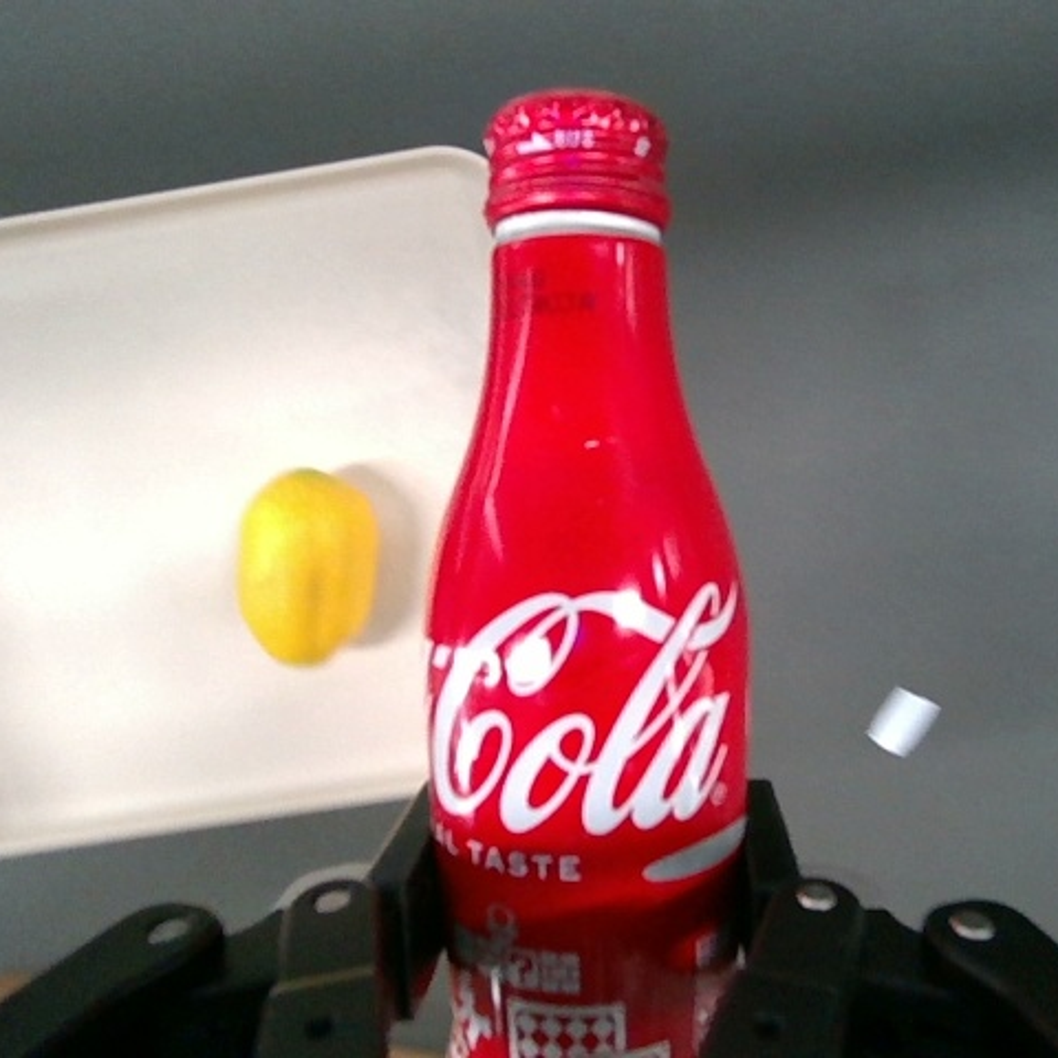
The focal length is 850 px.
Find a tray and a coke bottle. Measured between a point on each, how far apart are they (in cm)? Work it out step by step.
Tray: at (102, 355), depth ≈ 35.3 cm
Coke bottle: at (587, 638), depth ≈ 11.1 cm
Difference in the image plane ≈ 23.5 cm
Depth difference = 35.3 - 11.1 = 24.2 cm
Distance = sqrt(difference in the image plane^2 + depth difference^2) = sqrt(23.5^2 + 24.2^2) = 33.7 cm
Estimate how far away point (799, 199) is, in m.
0.345
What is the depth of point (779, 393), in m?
0.360
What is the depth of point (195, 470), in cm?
36.3
